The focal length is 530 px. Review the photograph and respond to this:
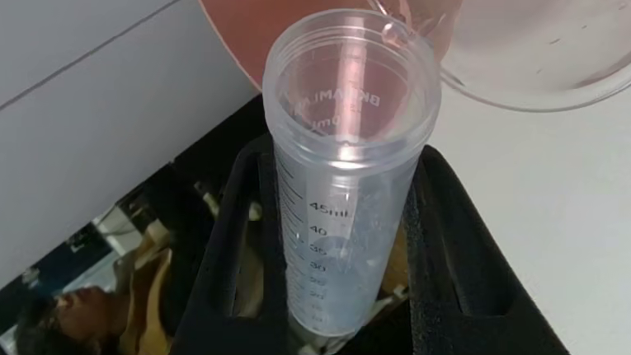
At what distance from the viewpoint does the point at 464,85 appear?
29.4cm

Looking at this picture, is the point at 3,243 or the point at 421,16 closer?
the point at 421,16

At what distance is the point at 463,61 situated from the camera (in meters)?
0.282

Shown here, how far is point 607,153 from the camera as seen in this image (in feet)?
0.829

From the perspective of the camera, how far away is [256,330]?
0.078 meters

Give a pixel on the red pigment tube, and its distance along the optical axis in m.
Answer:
(344, 207), 0.110 m

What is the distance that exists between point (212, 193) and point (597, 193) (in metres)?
0.854

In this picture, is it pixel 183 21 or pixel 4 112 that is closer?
pixel 4 112

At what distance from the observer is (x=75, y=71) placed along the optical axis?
0.397 meters

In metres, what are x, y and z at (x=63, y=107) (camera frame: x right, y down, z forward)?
(-0.204, -0.057, 0.421)

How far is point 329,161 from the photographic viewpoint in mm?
100

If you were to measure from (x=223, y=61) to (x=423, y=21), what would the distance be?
1.473ft

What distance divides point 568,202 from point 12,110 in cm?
37.2

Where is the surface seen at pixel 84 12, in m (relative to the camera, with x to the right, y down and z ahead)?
(-0.157, -0.112, 0.354)

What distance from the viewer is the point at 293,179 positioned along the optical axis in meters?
0.110

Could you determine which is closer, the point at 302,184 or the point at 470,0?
the point at 302,184

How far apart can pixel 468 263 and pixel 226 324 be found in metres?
0.042

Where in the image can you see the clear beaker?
[558, 2]

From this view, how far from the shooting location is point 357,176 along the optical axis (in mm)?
103
